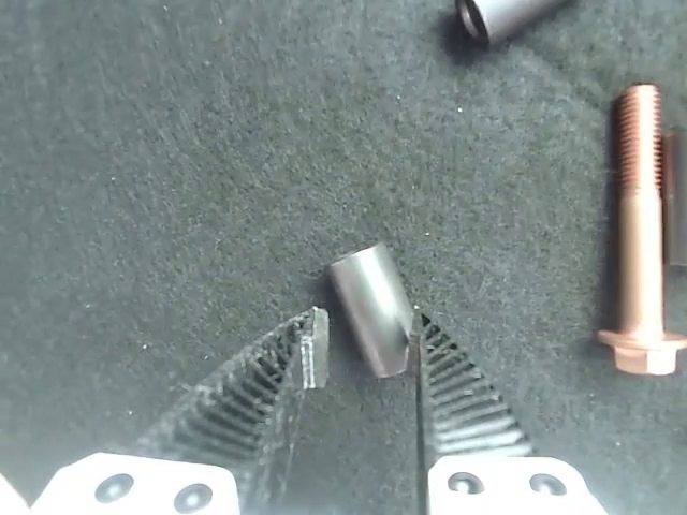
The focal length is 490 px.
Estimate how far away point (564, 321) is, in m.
0.155
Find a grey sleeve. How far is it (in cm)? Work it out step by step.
Pixel: (370, 309)
Edge pixels: (354, 253), (404, 370)
Size in the image = √((404 − 354)² + (370 − 253)²) = 127 px
Physical size ≈ 3.7 cm
Depth = focal length × physical size ÷ size in the image = 490 × 3.7 ÷ 127 = 14.3 cm
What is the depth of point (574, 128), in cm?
15.1
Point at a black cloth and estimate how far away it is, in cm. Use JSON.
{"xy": [162, 161], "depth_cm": 17.0}
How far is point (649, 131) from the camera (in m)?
0.146
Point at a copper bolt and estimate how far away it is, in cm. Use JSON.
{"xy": [641, 225], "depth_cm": 14.7}
